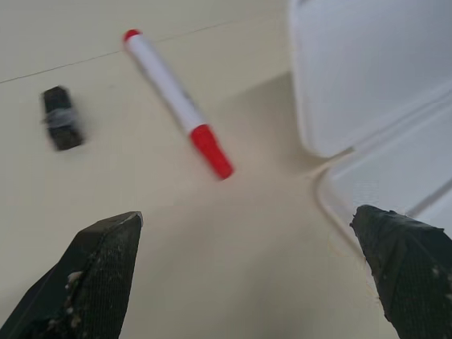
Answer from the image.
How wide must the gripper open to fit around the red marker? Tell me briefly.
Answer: 1.6 centimetres
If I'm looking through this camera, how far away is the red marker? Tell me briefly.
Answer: Maybe 20.5 centimetres.
